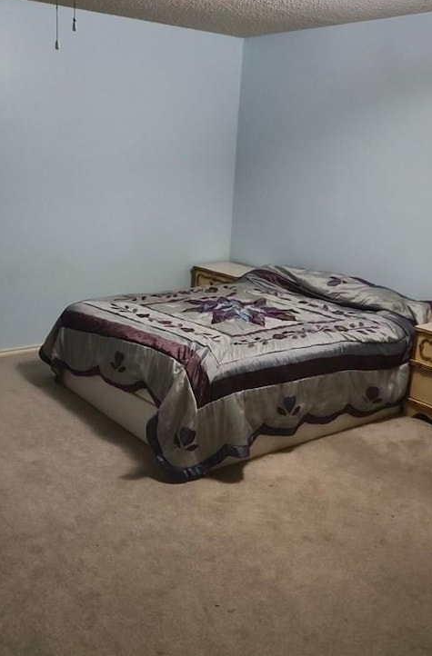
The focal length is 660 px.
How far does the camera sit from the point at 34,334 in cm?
455

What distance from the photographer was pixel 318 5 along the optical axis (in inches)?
144

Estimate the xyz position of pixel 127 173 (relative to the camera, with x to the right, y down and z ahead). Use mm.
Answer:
(-627, -1097, 4653)

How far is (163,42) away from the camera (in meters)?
4.59

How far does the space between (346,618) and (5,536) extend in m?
1.23

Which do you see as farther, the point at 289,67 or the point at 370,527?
the point at 289,67

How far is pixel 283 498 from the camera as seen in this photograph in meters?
2.77

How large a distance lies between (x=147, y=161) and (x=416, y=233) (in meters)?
1.99

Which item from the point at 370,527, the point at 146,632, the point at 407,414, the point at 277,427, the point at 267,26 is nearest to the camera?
the point at 146,632

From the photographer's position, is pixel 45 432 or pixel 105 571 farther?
pixel 45 432

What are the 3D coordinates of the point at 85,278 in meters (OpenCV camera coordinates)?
(-0.93, -0.35, 4.68)

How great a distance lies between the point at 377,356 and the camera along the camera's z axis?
342 cm

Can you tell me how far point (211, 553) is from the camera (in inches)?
93.5

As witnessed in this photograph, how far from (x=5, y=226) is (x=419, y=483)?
2926mm

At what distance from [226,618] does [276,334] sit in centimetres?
152

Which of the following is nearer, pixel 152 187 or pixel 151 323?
pixel 151 323

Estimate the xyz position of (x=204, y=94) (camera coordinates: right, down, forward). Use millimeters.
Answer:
(-89, -1756, 4893)

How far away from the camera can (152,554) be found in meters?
2.35

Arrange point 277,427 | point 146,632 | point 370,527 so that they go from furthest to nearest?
point 277,427 > point 370,527 > point 146,632

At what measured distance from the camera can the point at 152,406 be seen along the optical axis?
3060mm

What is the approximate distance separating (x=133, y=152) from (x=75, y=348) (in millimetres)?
1726

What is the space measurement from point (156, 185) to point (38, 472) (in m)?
2.59

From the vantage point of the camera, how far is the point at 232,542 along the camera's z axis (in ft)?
8.02
